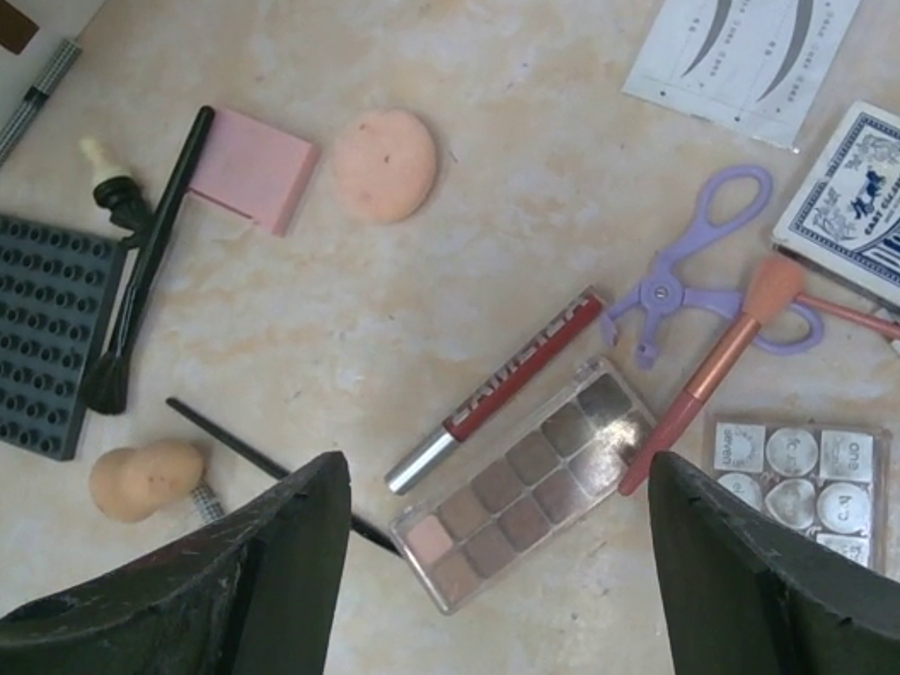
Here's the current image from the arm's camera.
Looking at the image, the red lip tube is positioned relative to the palette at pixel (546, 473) in this vertical direction: up.
As seen in the photo, from the gripper the red lip tube is off to the right.
